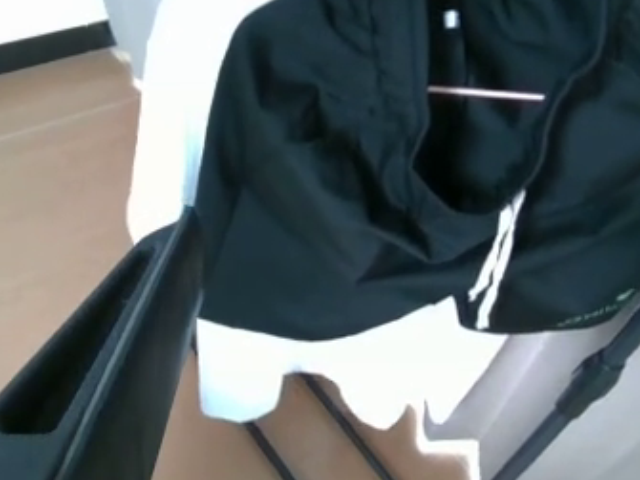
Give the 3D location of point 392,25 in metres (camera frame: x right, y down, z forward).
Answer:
(0.050, -0.145, 0.418)

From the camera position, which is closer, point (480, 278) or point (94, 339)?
point (94, 339)

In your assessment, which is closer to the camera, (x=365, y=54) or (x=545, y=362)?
(x=365, y=54)

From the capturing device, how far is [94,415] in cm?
9.3

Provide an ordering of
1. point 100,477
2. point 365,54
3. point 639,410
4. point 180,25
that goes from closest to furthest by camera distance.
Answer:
1. point 100,477
2. point 365,54
3. point 180,25
4. point 639,410

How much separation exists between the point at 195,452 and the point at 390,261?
2.851 ft

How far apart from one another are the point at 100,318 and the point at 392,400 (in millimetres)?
870

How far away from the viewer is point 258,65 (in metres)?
0.458

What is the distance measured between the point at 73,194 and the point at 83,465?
1.688 m

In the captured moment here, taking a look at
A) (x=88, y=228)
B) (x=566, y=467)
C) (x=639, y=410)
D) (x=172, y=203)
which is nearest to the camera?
(x=172, y=203)

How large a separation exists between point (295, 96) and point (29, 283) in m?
1.204

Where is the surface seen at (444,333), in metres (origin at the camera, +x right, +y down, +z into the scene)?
(0.168, 0.125, 0.818)

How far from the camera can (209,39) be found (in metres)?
0.550

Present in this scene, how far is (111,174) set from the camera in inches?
68.13

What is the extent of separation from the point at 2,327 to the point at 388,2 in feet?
4.136

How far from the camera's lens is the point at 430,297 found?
2.081ft

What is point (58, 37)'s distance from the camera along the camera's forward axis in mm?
1885

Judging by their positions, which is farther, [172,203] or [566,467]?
[566,467]

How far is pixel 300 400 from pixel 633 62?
3.421ft

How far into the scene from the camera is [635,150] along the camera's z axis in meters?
0.500

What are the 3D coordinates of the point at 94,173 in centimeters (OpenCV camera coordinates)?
(-59.5, -17.9, 172.6)

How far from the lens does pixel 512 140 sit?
0.504m

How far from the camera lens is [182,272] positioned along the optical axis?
13.6 centimetres
